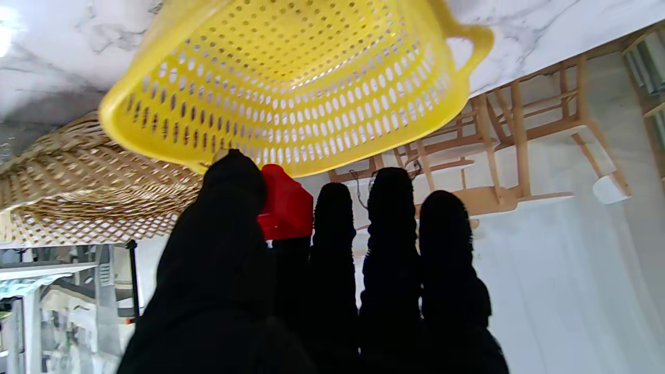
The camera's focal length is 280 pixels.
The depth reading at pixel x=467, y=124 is fifty-nine centimetres.
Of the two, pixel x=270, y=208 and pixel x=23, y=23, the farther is pixel x=23, y=23.
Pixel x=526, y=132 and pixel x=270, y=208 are sixty-two centimetres apart.
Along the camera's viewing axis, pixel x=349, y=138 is twenty-three centimetres out.
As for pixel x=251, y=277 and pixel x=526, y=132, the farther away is pixel x=526, y=132.
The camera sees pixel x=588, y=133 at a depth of fifty-one centimetres.
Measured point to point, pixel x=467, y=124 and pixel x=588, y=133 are twenty centimetres apart.
